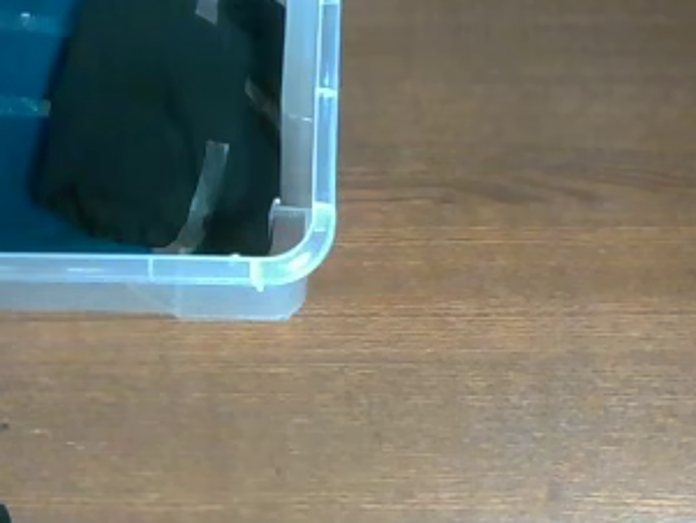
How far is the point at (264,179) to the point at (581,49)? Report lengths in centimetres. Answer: Around 25.2 cm.
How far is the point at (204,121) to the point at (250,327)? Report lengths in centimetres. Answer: Around 12.5 cm.
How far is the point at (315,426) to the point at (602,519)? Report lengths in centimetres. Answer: Around 16.5 cm.
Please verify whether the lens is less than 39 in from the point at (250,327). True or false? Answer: true
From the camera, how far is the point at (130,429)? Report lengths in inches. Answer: Close to 16.5 in.
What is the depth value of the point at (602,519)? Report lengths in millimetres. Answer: Estimated at 404 mm.
